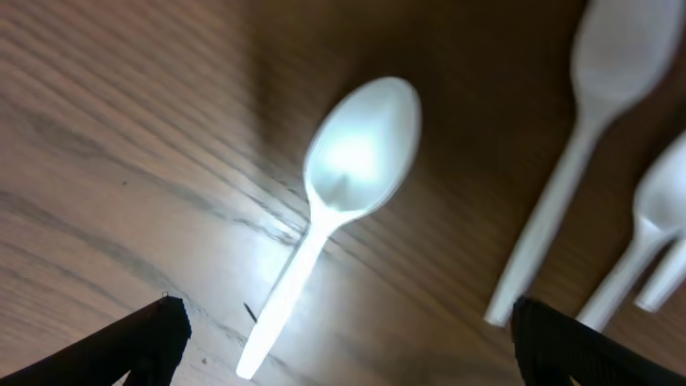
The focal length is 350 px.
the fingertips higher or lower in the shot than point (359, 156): lower
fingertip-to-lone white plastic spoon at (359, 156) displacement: 0.3 in to the right, then 0.9 in up, then 2.6 in forward
